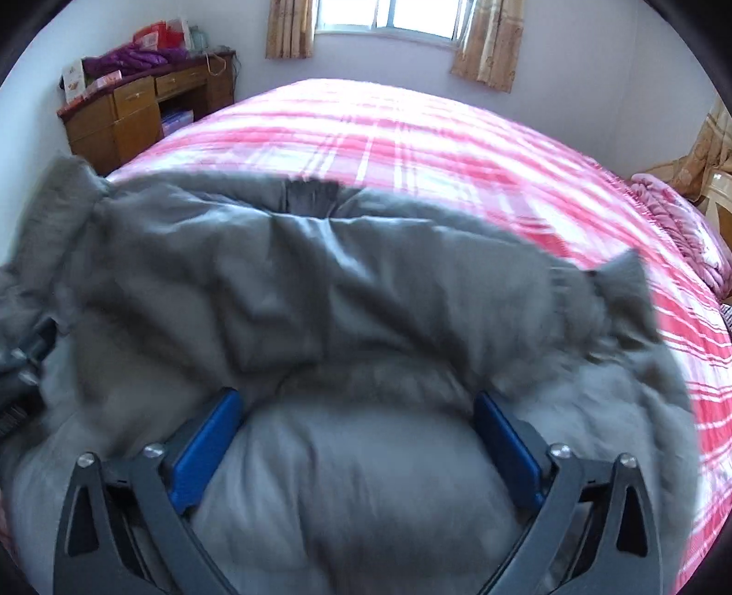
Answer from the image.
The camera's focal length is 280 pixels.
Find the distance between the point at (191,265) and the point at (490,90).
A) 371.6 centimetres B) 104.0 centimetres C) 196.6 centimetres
C) 196.6 centimetres
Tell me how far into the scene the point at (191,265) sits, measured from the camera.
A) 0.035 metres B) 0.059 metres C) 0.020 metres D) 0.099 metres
D) 0.099 metres
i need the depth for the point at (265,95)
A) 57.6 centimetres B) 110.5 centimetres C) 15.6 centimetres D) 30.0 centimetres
A) 57.6 centimetres
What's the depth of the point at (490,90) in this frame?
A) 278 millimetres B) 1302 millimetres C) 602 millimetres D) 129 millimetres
B) 1302 millimetres
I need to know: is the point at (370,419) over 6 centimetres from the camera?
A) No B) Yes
B) Yes
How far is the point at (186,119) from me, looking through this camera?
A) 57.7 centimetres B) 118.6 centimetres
B) 118.6 centimetres
